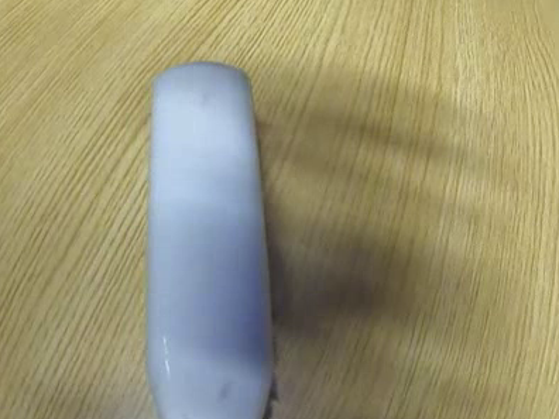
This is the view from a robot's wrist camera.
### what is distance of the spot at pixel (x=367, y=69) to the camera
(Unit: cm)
21.3 cm

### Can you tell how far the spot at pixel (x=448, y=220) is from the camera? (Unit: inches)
7.1 in

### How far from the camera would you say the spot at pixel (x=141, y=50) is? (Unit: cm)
20.7 cm

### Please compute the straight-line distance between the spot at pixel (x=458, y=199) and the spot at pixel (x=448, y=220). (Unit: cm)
1.3 cm

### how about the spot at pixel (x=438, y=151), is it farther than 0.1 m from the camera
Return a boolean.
true

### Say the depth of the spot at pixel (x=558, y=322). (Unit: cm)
16.7 cm

